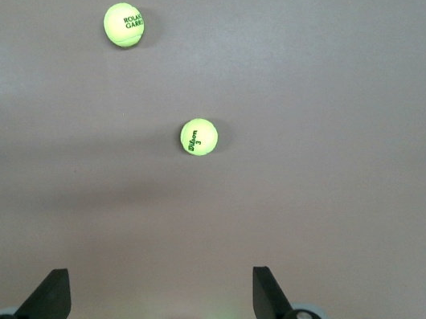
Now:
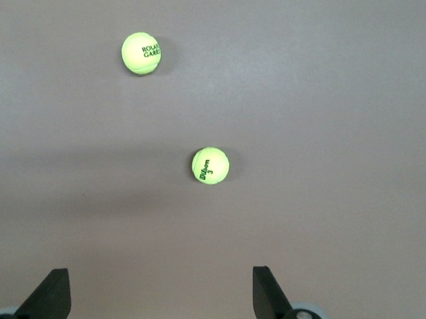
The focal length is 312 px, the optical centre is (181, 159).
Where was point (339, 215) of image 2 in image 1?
[330, 183]
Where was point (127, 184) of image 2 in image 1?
[117, 159]
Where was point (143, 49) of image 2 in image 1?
[125, 20]
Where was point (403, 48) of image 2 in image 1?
[393, 9]
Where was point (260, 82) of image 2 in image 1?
[246, 50]
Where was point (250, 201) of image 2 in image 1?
[241, 171]
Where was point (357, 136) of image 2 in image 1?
[347, 102]
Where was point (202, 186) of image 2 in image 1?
[191, 157]
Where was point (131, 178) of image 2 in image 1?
[121, 153]
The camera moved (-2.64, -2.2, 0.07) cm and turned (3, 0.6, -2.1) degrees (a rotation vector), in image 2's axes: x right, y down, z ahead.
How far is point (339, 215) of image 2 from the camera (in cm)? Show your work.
Match in image 1: (330, 183)
Lens distortion: small
Corrected for the turn = (330, 183) rotated by (-3, -0.6, 2.1) degrees = (326, 205)
Shift in x = 326 - 339 = -13 px
Pixels from centre = 326 - 181 = 145 px
Depth = (focal length · move right - pixels from centre · move ahead) / shift = (312 · (-2.64) - 145 · 0.07) / (-13) = (-823.68 - 10.15) / (-13) = -833.83 / (-13) = 64.1 cm
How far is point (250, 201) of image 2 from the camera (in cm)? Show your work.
Match in image 1: (241, 171)
Lens distortion: small
Corrected for the turn = (241, 171) rotated by (-3, -0.6, 2.1) degrees = (237, 190)
Shift in x = 237 - 250 = -13 px
Pixels from centre = 237 - 181 = 56 px
Depth = (focal length · move right - pixels from centre · move ahead) / shift = (312 · (-2.64) - 56 · 0.07) / (-13) = (-823.68 - 3.92) / (-13) = -827.6 / (-13) = 63.7 cm
